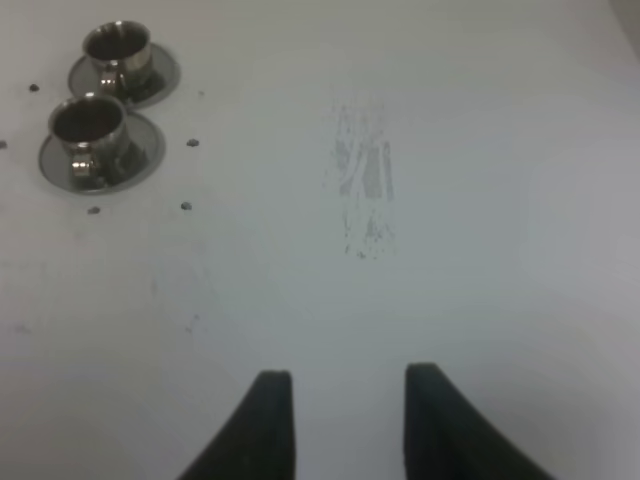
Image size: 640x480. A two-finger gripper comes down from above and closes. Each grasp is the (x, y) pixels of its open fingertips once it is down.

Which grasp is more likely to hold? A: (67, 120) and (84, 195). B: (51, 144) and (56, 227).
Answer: A

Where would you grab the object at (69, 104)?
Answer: [[78, 192], [134, 117]]

